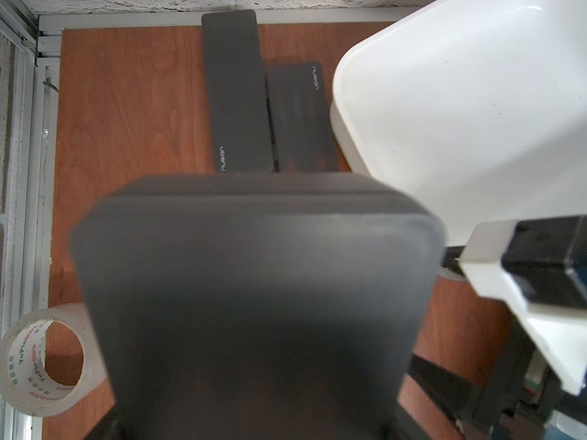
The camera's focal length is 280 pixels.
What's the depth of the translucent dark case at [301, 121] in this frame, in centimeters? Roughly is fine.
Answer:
Around 34 cm
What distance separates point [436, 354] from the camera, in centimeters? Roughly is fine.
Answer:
Around 35 cm
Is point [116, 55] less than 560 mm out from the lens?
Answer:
Yep
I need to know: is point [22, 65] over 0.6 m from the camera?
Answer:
Nope
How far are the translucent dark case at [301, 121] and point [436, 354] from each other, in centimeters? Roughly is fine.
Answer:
Around 30 cm
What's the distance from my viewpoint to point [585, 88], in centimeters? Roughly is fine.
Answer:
Around 39 cm
